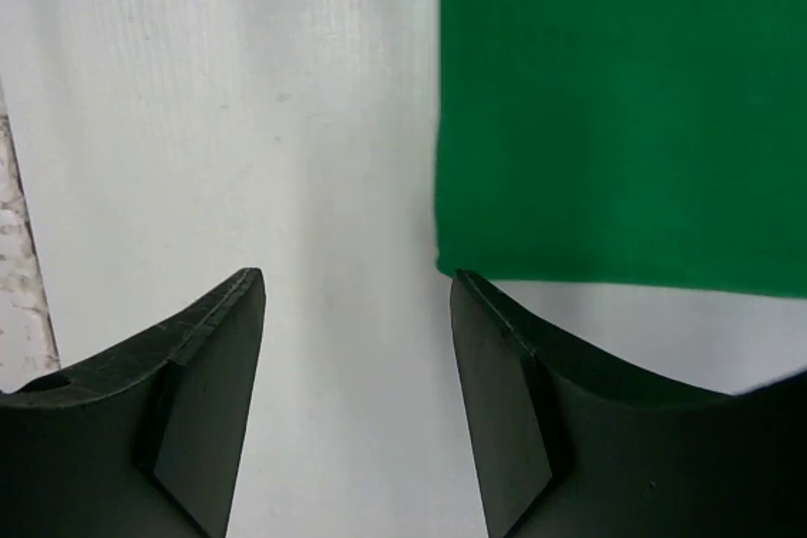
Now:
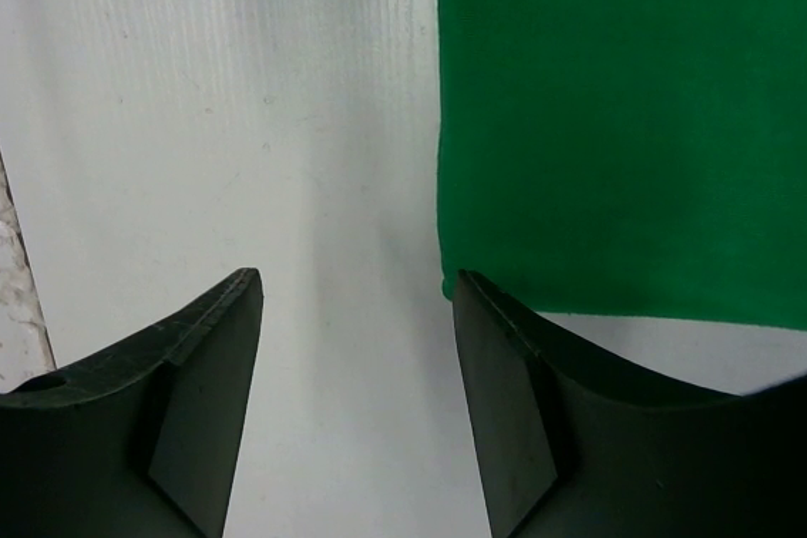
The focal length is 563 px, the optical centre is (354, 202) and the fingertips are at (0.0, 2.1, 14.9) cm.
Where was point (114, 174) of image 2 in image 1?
[128, 164]
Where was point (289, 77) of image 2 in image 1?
[301, 78]
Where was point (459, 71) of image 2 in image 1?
[455, 75]
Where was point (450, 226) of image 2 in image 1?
[447, 215]
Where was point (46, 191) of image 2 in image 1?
[58, 181]
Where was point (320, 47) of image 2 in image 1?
[331, 52]
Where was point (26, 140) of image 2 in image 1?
[41, 132]
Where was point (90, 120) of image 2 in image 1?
[107, 114]
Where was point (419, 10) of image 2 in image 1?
[419, 22]
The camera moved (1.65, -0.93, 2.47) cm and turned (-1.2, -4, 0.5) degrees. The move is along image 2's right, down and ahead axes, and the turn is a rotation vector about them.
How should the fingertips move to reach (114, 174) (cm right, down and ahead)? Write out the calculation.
Same point in image 1: (128, 164)
Lens distortion: small
Corrected for the turn = (128, 164) rotated by (1.2, 4, -0.5) degrees = (172, 155)
Disparity in x = 172 − 114 = 58 px
Pixels from centre = 172 − 354 = -182 px
Depth = (focal length × move right − pixels from centre × move ahead) ÷ disparity = (563 × 1.65 − (-182) × 2.47) ÷ 58 = (928.95 − (-449.54)) ÷ 58 = 1378.49 ÷ 58 = 23.8 cm
Right of the camera = (x − centre x) × depth ÷ focal length = (114 − 354) × 23.8 ÷ 563 = -10.1 cm
Down from the camera = (y − centre y) × depth ÷ focal length = (174 − 202) × 23.8 ÷ 563 = -1.2 cm
Offset = (right, down, depth) − fingertips = (-10.1, -1.2, 23.8) − (0.0, 2.1, 14.9) = (-10.1, -3.3, 8.9) cm
Between the fingers? no
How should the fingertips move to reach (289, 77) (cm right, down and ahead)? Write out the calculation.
Same point in image 1: (301, 78)
Lens distortion: small
Corrected for the turn = (301, 78) rotated by (1.2, 4, -0.5) degrees = (339, 66)
Disparity in x = 339 − 289 = 50 px
Pixels from centre = 339 − 354 = -15 px
Depth = (focal length × move right − pixels from centre × move ahead) ÷ disparity = (563 × 1.65 − (-15) × 2.47) ÷ 50 = (928.95 − (-37.05)) ÷ 50 = 966 ÷ 50 = 19.3 cm
Right of the camera = (x − centre x) × depth ÷ focal length = (289 − 354) × 19.3 ÷ 563 = -2.2 cm
Down from the camera = (y − centre y) × depth ÷ focal length = (77 − 202) × 19.3 ÷ 563 = -4.3 cm
Offset = (right, down, depth) − fingertips = (-2.2, -4.3, 19.3) − (0.0, 2.1, 14.9) = (-2.2, -6.4, 4.4) cm
Between the fingers? no
